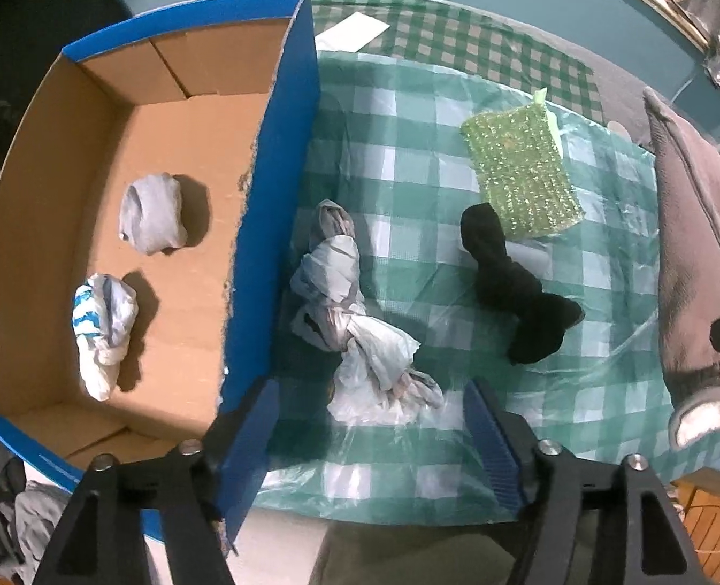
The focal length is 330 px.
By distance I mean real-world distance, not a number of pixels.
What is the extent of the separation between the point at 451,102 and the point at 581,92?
71.7 cm

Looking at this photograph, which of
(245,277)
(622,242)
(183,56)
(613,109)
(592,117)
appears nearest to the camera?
(245,277)

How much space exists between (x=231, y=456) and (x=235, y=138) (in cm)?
23.8

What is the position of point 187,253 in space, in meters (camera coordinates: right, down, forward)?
(-0.130, -0.029, 0.222)

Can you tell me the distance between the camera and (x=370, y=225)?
228mm

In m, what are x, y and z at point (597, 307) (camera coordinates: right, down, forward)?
(0.202, 0.012, 0.227)

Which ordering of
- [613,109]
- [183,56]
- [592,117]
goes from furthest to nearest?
[613,109], [592,117], [183,56]

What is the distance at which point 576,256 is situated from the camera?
230mm

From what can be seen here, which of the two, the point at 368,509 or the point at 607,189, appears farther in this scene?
the point at 607,189

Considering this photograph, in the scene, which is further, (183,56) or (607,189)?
(607,189)

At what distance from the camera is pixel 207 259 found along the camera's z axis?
0.22m

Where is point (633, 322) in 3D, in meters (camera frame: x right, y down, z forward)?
(0.254, 0.028, 0.226)

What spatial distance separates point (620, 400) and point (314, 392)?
0.895 feet

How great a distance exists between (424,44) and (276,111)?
705 mm

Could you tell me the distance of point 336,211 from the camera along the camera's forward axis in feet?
0.64

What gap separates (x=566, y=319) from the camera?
19.0cm

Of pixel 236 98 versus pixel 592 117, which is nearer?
pixel 236 98

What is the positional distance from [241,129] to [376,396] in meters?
0.23

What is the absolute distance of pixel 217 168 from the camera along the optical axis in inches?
8.96

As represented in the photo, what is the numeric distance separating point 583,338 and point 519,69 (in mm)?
742

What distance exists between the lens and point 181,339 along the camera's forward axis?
0.710 feet

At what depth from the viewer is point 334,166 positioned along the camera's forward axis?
9.09 inches

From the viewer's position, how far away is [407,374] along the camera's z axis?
19.5 cm
